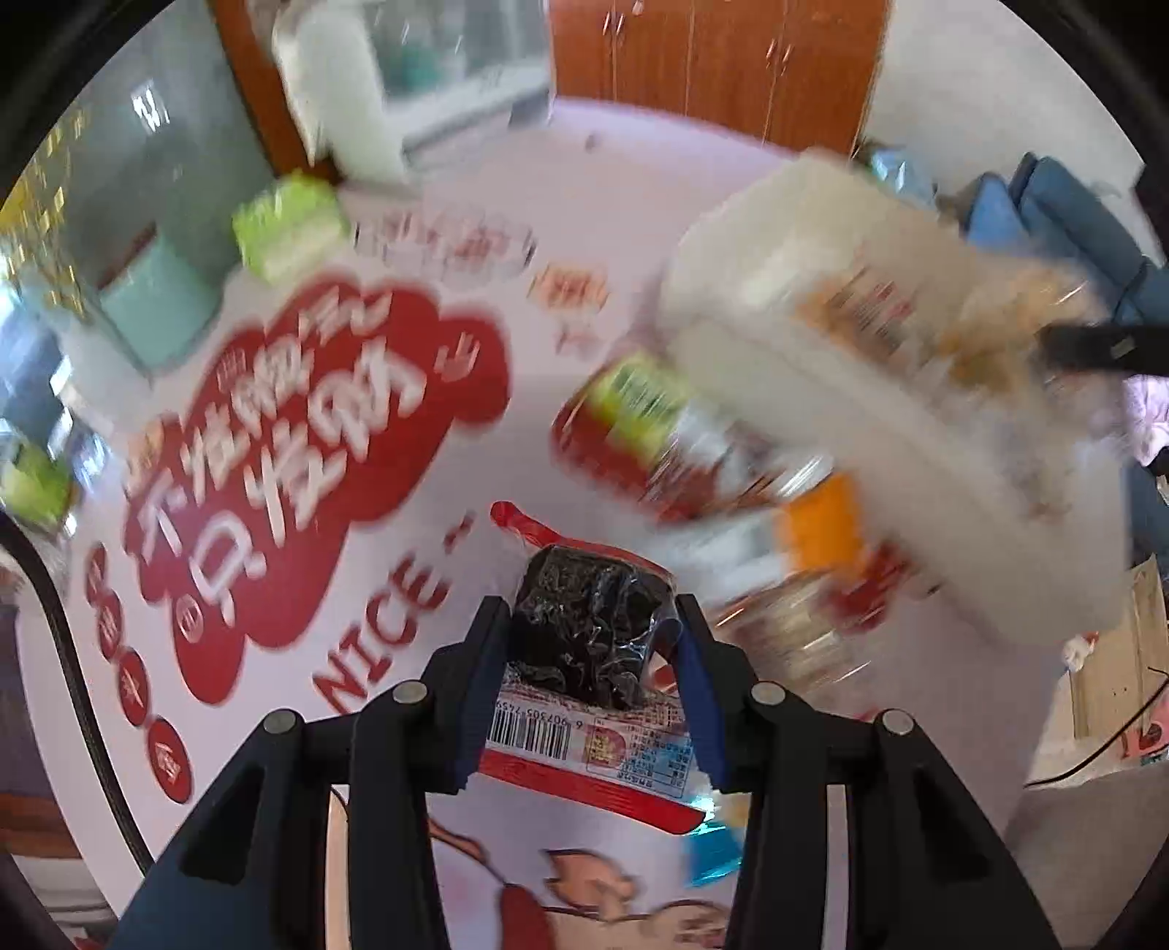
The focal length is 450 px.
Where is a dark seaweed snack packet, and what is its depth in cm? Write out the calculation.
Pixel: (590, 614)
Endpoints: (515, 601), (652, 647)
Size in the image = √((652 - 515)² + (647 - 601)²) = 145 px
Real size ≈ 3.8 cm
Depth = focal length × real size / size in the image = 450 × 3.8 / 145 = 11.8 cm
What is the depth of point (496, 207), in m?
0.348
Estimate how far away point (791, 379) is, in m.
0.174
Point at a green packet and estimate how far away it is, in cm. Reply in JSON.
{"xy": [290, 226], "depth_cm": 29.7}
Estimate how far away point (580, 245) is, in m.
0.313
